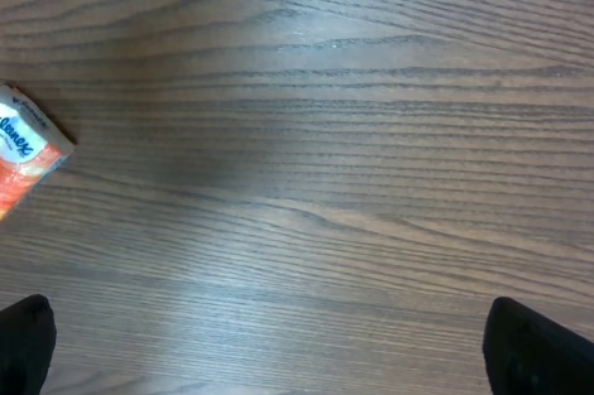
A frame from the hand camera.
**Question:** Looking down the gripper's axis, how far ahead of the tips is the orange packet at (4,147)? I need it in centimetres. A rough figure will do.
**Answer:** The orange packet at (4,147): 14 cm.

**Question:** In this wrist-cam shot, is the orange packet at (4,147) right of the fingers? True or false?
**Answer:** false

